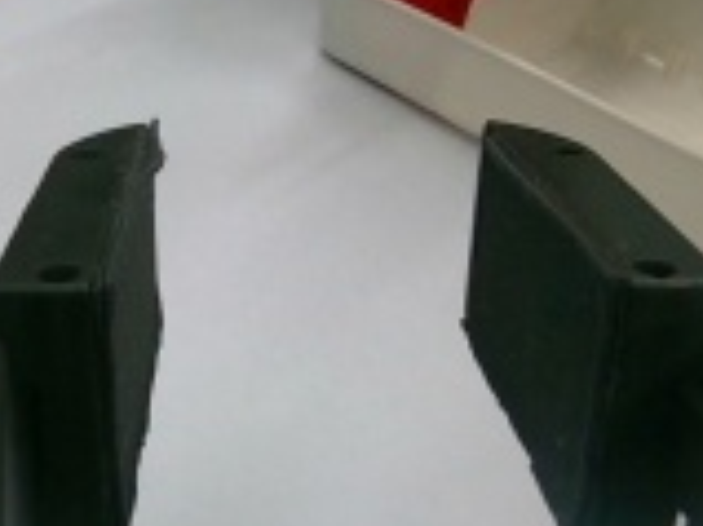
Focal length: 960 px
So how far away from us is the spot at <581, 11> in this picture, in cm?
Estimated at 48.8 cm.

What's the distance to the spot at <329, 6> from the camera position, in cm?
About 44.5 cm.

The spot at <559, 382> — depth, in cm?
Maybe 9.4 cm.

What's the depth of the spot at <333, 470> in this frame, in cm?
Depth: 29.6 cm.

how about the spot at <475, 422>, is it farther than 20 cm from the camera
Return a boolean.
True

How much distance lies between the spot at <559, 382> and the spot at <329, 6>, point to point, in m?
roughly 0.376 m

